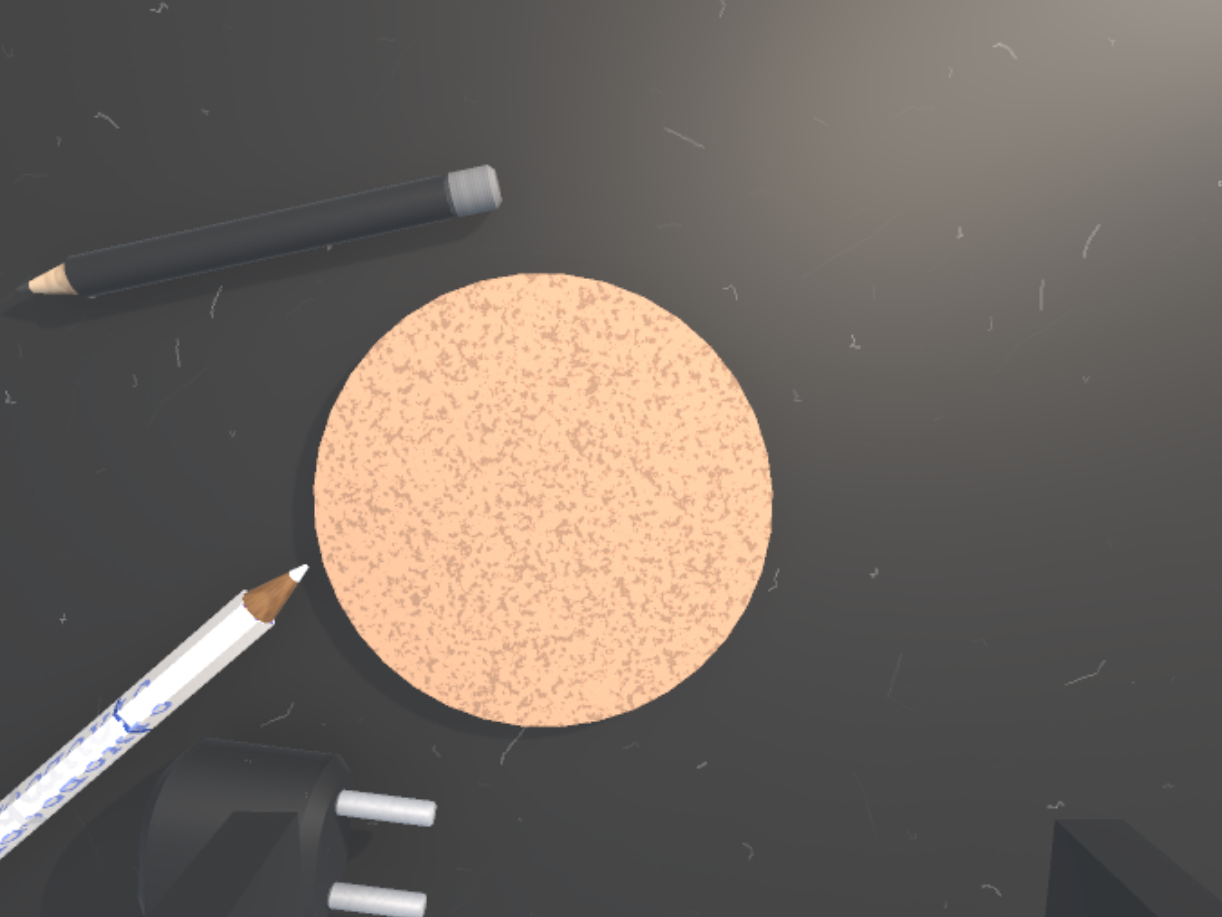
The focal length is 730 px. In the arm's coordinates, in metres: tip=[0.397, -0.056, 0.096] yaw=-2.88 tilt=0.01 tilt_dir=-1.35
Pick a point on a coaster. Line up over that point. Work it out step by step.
Coaster: pixel (543, 500)
Going straight down, the gripper lands at: (642, 706)
Error right in the image ~ -0.019 m
Error up in the image ~ 0.041 m
Image right, in the arm's axes = (cos(yaw), sin(yaw)) = (cos(-2.88), sin(-2.88)) = (-0.966, -0.259)
Image up, in the arm's axes = (-sin(yaw), cos(yaw)) = (0.259, -0.966)
Move = error right * image right + error up * image up = -0.019 * (-0.966, -0.259) + 0.041 * (0.259, -0.966) = (0.029, -0.035) m
Goal = tip + move = (0.397, -0.056) + (0.029, -0.035) = (0.426, -0.091) m
Distance to move = sqrt(0.029**2 + (-0.035)**2) = 0.045 m
Lined up before moving (within 0.02 m)? 0.045 >= 0.02, so no
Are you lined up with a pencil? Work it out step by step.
Pencil: pixel (105, 738)
Going straight down, the gripper lands at: (642, 706)
Error right in the image ~ -0.103 m
Error up in the image ~ -0.005 m
Image right, in the arm's axes = (cos(yaw), sin(yaw)) = (cos(-2.88), sin(-2.88)) = (-0.966, -0.259)
Image up, in the arm's axes = (-sin(yaw), cos(yaw)) = (0.259, -0.966)
Move = error right * image right + error up * image up = -0.103 * (-0.966, -0.259) + (-0.005) * (0.259, -0.966) = (0.098, 0.032) m
Goal = tip + move = (0.397, -0.056) + (0.098, 0.032) = (0.495, -0.024) m
Distance to move = sqrt(0.098**2 + 0.032**2) = 0.103 m
Lined up (within 0.02 m)? 0.103 >= 0.02, so no
